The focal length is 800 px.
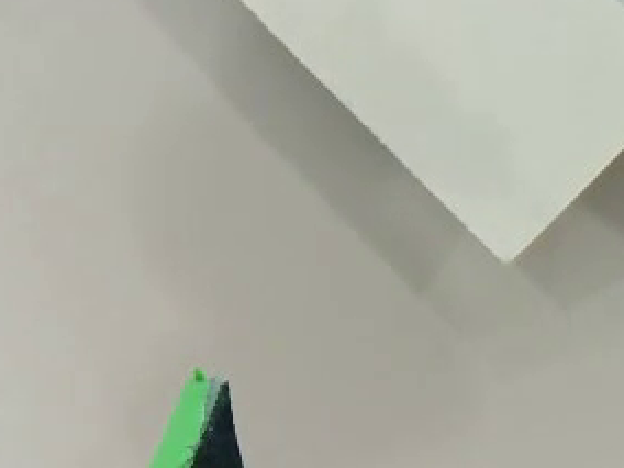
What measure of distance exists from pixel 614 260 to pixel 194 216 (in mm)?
247

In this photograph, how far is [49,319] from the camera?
1.652 feet

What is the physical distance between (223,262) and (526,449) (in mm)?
207

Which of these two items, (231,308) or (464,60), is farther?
(231,308)

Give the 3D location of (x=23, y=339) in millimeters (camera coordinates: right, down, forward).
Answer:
(-194, 72, 508)

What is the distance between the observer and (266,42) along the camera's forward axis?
1.551ft

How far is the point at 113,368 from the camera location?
1.614ft

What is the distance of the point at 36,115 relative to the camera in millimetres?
510

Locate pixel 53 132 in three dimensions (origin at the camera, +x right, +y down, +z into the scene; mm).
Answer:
(-172, -64, 506)

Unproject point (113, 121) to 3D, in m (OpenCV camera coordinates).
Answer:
(-0.128, -0.069, 0.496)

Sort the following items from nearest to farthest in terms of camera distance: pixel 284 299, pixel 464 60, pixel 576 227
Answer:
1. pixel 464 60
2. pixel 576 227
3. pixel 284 299

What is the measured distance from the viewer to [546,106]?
0.349 meters

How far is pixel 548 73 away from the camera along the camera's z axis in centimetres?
34.6

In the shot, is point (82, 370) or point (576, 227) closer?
point (576, 227)

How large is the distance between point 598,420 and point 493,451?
0.205ft

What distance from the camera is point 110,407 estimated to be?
0.492m

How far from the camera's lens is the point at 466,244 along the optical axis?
0.441 m

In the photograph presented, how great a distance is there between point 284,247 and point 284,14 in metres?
0.137

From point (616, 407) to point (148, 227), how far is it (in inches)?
11.70

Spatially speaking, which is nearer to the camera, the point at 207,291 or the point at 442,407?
the point at 442,407

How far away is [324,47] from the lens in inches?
15.54

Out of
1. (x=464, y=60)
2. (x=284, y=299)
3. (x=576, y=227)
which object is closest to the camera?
(x=464, y=60)

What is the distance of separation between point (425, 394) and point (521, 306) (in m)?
0.074
